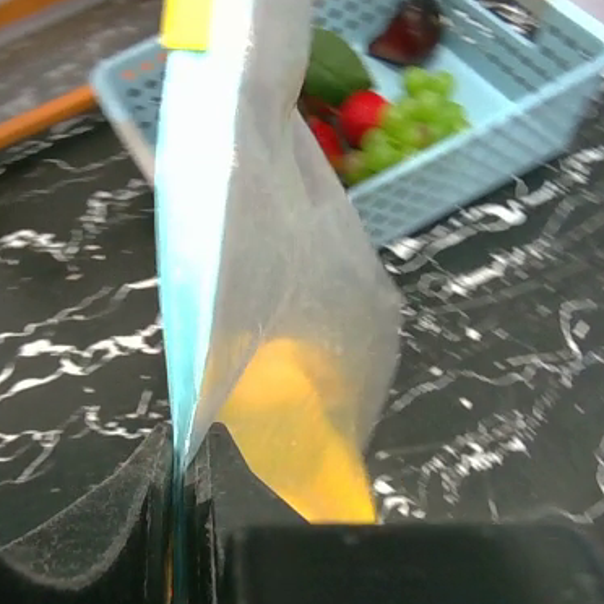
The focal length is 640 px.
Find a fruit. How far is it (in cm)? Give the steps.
Location: (361, 111)
Edges: (342, 134), (378, 95)
Size in pixels = √((378 - 342)² + (134 - 95)²) = 53 px
Physical size ≈ 3.3 cm
Depth = focal length × physical size / size in pixels = 640 × 3.3 / 53 = 39.8 cm
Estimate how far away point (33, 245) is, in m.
0.50
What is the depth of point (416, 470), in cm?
37.3
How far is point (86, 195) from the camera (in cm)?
51.9
